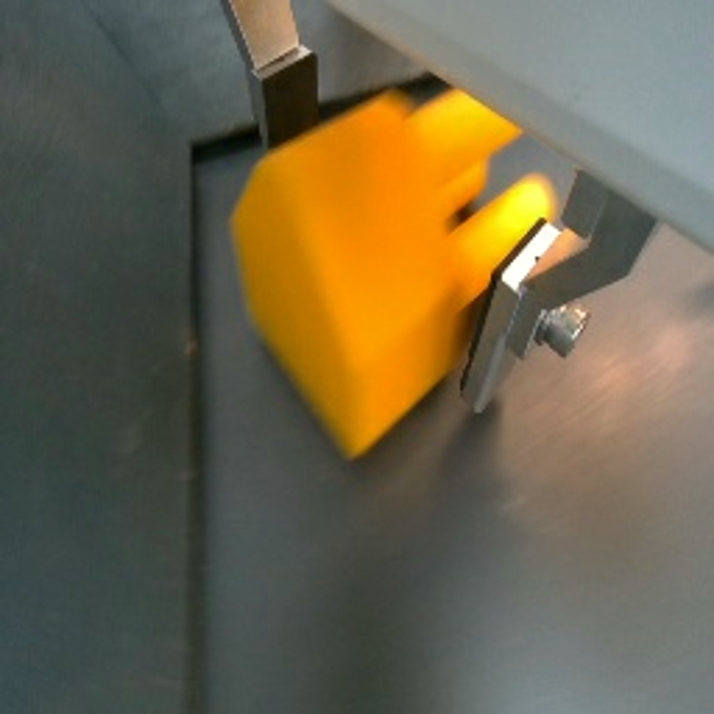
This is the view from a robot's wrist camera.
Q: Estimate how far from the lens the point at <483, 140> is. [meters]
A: About 0.140 m.
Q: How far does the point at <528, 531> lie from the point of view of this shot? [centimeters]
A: About 11.9 cm.
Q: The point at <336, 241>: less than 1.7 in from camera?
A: No.
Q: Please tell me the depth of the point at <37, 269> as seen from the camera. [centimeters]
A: About 12.3 cm.
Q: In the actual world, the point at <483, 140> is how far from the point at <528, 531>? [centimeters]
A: About 9.1 cm.
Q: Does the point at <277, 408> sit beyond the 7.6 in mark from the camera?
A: No.
